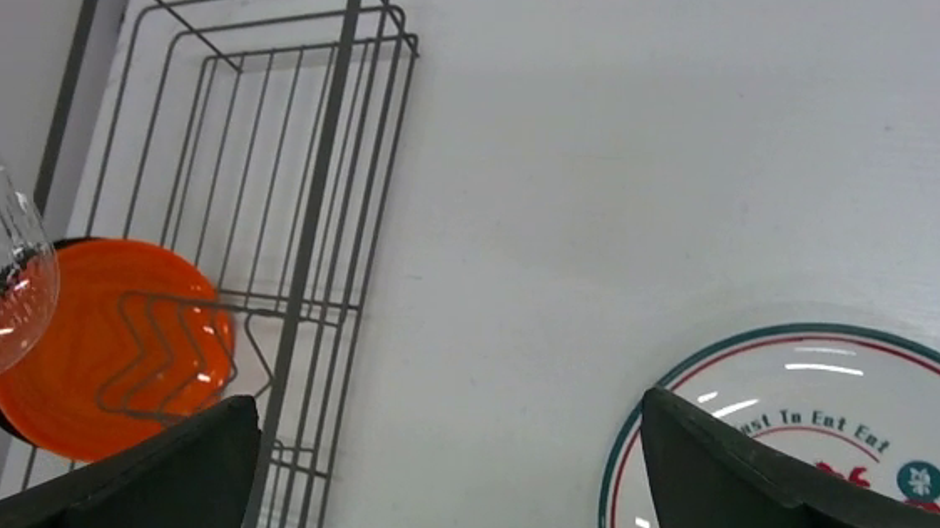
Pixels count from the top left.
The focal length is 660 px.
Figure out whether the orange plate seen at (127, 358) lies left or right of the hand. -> Easy: left.
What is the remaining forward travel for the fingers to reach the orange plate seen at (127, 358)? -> 184 mm ahead.
